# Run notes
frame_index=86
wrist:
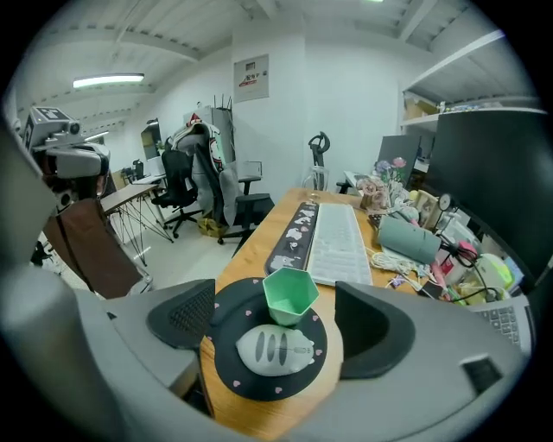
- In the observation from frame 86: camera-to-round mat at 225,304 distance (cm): 20.2
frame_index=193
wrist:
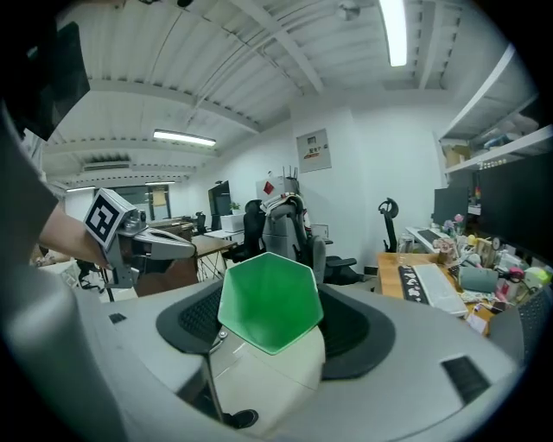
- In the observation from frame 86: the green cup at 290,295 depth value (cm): 20.9
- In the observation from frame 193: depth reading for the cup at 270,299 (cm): 9.8
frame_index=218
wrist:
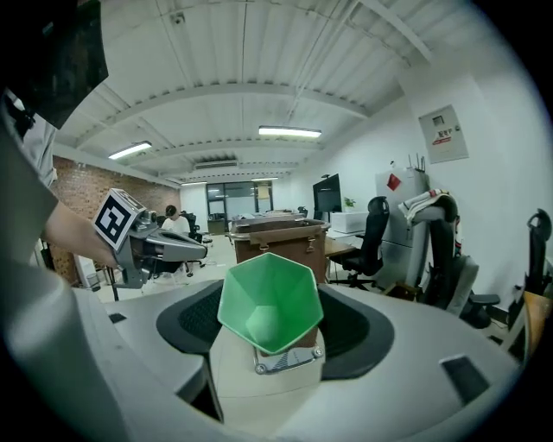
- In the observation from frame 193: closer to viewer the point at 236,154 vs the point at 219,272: point at 219,272
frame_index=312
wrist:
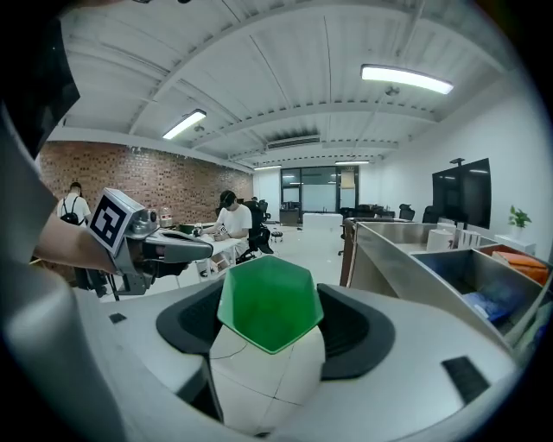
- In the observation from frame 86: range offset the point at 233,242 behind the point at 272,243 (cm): 112.2
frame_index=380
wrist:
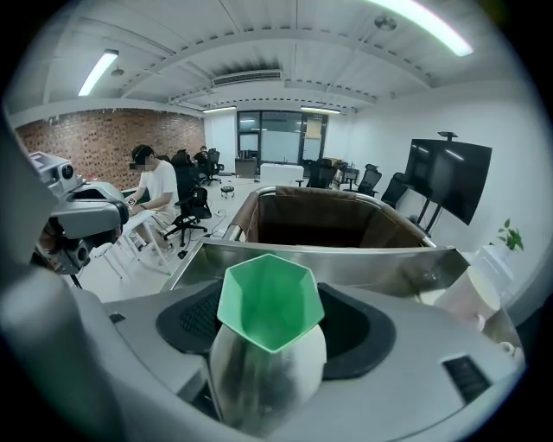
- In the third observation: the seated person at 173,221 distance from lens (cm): 208.7
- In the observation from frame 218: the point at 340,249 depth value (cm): 108.3
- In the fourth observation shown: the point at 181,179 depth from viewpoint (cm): 292.4
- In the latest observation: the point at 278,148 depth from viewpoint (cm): 448.7
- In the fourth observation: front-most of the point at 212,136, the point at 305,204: point at 212,136
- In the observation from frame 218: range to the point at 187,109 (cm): 157.2
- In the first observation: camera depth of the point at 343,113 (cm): 113.0
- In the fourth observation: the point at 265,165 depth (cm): 516.9
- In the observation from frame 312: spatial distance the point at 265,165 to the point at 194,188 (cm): 296.5
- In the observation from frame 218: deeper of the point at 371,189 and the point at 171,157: point at 171,157
